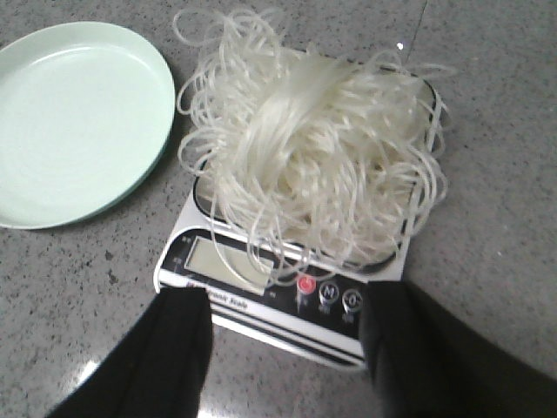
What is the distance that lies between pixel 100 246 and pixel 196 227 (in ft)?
0.25

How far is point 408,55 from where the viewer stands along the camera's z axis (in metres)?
0.35

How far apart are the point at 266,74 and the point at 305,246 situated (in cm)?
10.6

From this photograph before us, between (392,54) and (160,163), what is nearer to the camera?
(160,163)

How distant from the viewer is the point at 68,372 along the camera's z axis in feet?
0.90

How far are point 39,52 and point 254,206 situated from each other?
0.841 ft

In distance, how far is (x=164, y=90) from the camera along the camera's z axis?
13.24 inches

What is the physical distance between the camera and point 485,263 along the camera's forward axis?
0.28 meters

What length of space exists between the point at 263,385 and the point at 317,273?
0.08 metres

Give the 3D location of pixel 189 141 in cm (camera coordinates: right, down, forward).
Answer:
(-6.7, -4.5, 33.5)

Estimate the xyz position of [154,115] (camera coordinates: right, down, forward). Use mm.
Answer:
(-95, -65, 336)

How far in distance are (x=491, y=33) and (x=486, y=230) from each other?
17.4cm

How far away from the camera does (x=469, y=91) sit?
0.34m

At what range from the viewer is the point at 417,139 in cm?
27.7

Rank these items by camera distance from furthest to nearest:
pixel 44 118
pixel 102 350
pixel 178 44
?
pixel 178 44 > pixel 44 118 > pixel 102 350

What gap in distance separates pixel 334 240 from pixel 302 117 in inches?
3.13

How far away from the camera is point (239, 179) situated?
0.25 m

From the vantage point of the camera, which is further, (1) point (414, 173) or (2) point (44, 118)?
(2) point (44, 118)

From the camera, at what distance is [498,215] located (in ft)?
0.96

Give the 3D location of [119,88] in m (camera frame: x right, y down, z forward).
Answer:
(-0.129, -0.091, 0.356)

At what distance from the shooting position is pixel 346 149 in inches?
9.72

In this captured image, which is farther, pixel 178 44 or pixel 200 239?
pixel 178 44

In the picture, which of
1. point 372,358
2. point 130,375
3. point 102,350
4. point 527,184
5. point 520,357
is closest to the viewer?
point 130,375
